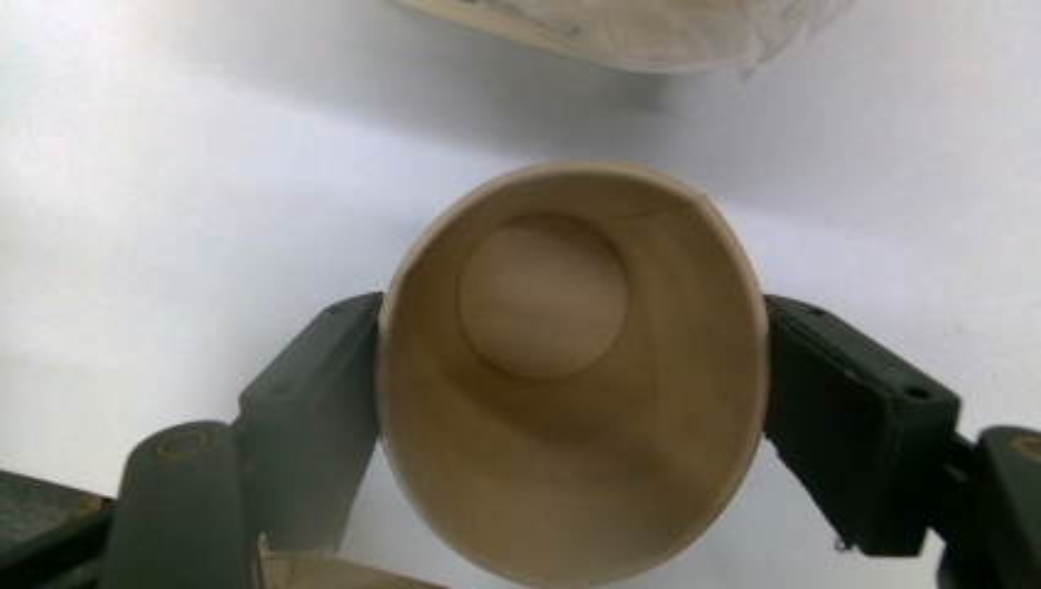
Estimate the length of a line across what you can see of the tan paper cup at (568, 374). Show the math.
True size ≈ 6.2 cm
Endpoints: (379, 374), (764, 374)
Size in pixels = 764 − 379 = 385 px
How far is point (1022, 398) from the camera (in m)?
0.22
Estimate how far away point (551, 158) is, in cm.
20.8
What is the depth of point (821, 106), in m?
0.20
